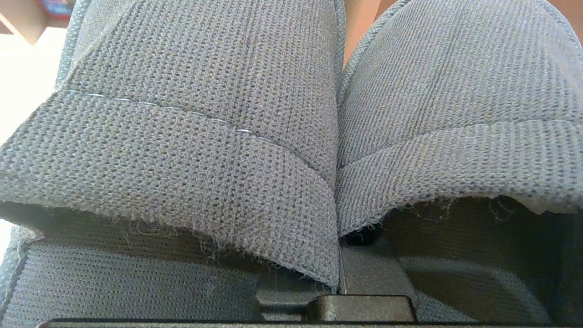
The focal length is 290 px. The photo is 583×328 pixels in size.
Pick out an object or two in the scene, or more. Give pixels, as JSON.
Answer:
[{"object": "grey slippers", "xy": [283, 136]}]

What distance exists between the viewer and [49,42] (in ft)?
2.446
